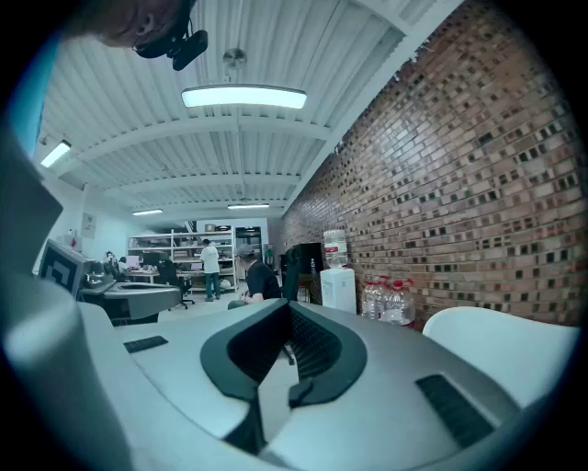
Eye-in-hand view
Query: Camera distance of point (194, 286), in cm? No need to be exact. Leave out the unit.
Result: 365
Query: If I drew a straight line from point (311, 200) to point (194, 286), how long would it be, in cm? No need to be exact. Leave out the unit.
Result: 430
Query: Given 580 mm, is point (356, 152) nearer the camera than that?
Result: no
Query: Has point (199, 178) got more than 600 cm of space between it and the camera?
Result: no
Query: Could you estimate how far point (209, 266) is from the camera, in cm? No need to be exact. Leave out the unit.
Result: 318
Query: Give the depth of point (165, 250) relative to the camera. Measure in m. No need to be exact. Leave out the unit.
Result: 3.56
